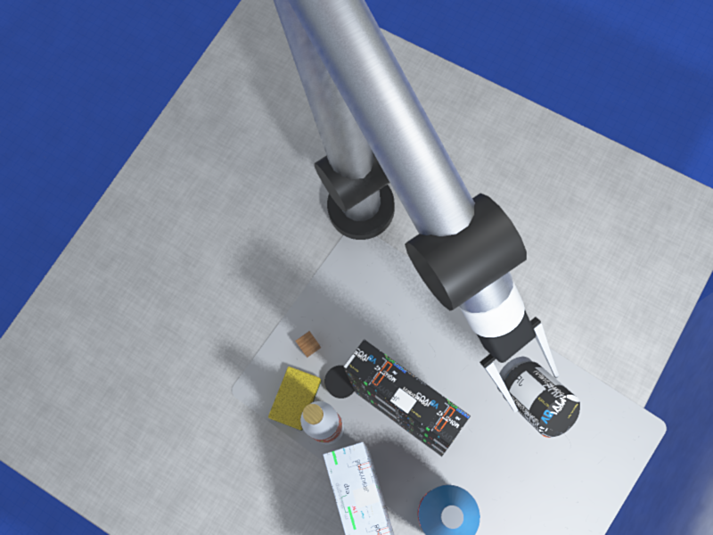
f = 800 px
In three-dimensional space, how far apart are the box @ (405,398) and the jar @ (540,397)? That's roughly 0.19 metres.
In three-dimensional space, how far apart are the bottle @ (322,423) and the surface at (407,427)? That's roughly 0.17 metres.
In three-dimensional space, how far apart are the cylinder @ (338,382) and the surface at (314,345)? That's roughly 0.08 metres.
